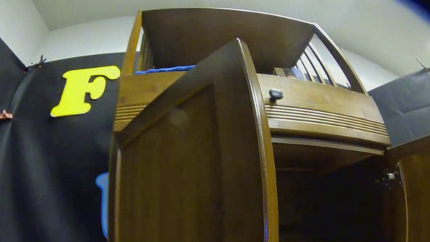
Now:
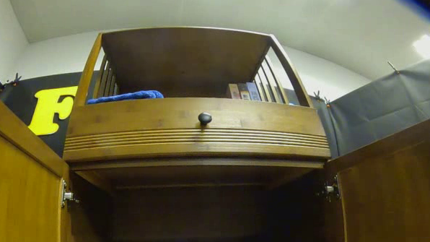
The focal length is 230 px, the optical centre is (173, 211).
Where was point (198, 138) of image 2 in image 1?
[268, 114]
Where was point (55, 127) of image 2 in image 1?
[87, 107]
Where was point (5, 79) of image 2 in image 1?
[29, 62]
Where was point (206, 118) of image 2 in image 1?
[276, 95]
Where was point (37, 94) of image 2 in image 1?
[66, 74]
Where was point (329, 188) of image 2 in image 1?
[390, 175]
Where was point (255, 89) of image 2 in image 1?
[301, 75]
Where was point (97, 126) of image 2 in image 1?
[153, 95]
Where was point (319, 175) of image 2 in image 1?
[377, 162]
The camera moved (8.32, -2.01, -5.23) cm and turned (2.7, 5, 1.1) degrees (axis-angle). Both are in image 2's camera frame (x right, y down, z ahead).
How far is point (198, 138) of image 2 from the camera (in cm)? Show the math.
In image 1: (268, 114)
Lens distortion: too large to triangulate
Depth by eye ~ 42.2 cm
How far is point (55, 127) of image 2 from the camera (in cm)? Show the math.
In image 1: (87, 107)
Lens distortion: too large to triangulate
Depth by eye ~ 86.6 cm
